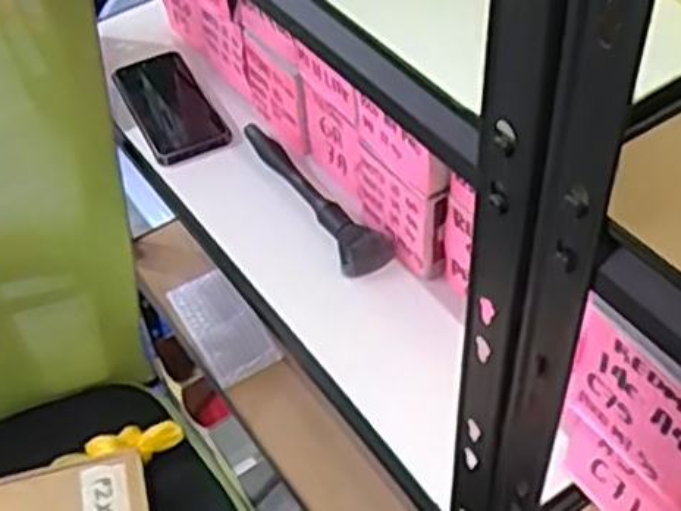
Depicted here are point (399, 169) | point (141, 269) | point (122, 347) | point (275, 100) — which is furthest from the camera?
point (141, 269)

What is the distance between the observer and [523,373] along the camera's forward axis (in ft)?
1.420

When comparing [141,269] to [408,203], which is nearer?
[408,203]

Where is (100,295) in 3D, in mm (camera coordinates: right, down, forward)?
(-275, 46, 1039)

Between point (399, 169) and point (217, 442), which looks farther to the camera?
point (217, 442)

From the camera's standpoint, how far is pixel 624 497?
590 millimetres

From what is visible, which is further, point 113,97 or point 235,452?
point 235,452

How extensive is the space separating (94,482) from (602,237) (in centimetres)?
77.6

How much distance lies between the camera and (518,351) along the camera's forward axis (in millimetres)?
424

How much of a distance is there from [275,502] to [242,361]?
321mm

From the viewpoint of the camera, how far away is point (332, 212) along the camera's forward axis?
80.4cm

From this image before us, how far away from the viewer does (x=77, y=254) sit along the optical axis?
0.981 meters

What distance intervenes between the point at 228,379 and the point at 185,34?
42.0 centimetres

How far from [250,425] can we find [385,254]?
0.481 meters

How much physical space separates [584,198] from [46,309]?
823mm

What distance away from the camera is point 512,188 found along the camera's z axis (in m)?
0.367

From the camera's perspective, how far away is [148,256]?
1.299 meters

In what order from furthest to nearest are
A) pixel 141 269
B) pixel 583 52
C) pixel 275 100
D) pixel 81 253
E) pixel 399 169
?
1. pixel 141 269
2. pixel 81 253
3. pixel 275 100
4. pixel 399 169
5. pixel 583 52

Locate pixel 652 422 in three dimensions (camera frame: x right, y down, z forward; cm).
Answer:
(16.9, 9.0, 49.9)

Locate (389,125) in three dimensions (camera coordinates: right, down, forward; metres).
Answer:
(0.037, -0.098, 0.689)

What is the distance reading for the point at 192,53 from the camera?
998 mm

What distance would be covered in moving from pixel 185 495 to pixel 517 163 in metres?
0.802

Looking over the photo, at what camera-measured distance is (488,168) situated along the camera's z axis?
14.74 inches
